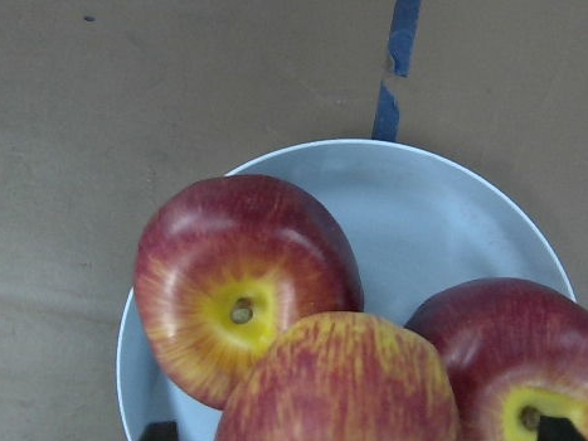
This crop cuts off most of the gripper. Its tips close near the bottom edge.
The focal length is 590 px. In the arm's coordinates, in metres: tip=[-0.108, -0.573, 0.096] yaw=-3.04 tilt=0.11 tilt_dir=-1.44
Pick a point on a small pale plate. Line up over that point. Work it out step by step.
Small pale plate: pixel (435, 211)
Where the gripper would land: (354, 434)
Gap right in the image ≈ 0.038 m
Gap up in the image ≈ 0.063 m
Image right, in the arm's axes = (cos(yaw), sin(yaw)) = (cos(-3.04), sin(-3.04)) = (-0.995, -0.101)
Image up, in the arm's axes = (-sin(yaw), cos(yaw)) = (0.101, -0.995)
Move = gap right · image right + gap up · image up = 0.038 · (-0.995, -0.101) + 0.063 · (0.101, -0.995) = (-0.031, -0.067) m
Goal = tip + move = (-0.108, -0.573) + (-0.031, -0.067) = (-0.139, -0.640) m
Length of the move = √((-0.031)² + (-0.067)²) = 0.074 m
Lined up before the move (within 0.02 m)? 0.074 ≥ 0.02, so no
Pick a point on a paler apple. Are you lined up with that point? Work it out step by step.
Paler apple: pixel (340, 422)
Where the gripper would land: (354, 434)
Gap right in the image ≈ -0.004 m
Gap up in the image ≈ 0.017 m
Image right, in the arm's axes = (cos(yaw), sin(yaw)) = (cos(-3.04), sin(-3.04)) = (-0.995, -0.101)
Image up, in the arm's axes = (-sin(yaw), cos(yaw)) = (0.101, -0.995)
Move = gap right · image right + gap up · image up = -0.004 · (-0.995, -0.101) + 0.017 · (0.101, -0.995) = (0.006, -0.017) m
Goal = tip + move = (-0.108, -0.573) + (0.006, -0.017) = (-0.102, -0.590) m
Length of the move = √(0.006² + (-0.017)²) = 0.018 m
Lined up (within 0.02 m)? 0.018 < 0.02, so yes
